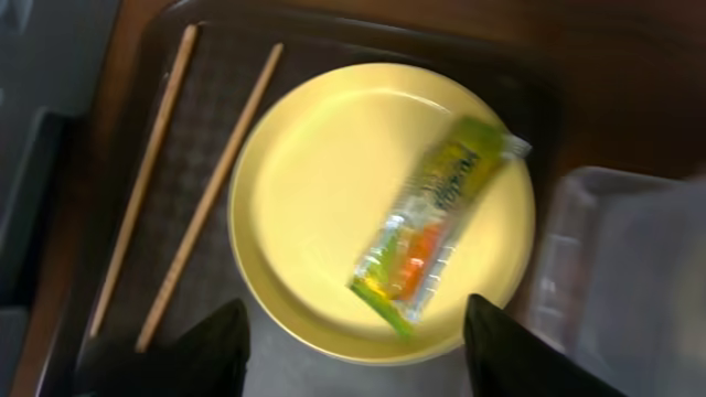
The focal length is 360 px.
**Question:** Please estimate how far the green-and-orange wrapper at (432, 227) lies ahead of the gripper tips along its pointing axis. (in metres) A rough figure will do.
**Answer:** Approx. 0.12 m.

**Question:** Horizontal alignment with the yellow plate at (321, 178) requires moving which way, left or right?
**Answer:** It's left for the yellow plate at (321, 178).

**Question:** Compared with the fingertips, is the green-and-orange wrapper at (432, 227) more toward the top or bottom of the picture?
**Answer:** The green-and-orange wrapper at (432, 227) is closer to the top edge than the fingertips.

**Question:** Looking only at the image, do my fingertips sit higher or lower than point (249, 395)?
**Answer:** The fingertips are higher in the image.

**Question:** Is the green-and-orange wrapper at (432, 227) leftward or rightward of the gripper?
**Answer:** right

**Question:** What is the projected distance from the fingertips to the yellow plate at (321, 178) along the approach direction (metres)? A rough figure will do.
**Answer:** Around 0.16 m forward.

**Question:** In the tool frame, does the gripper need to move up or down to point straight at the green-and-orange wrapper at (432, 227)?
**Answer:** You'd move down.

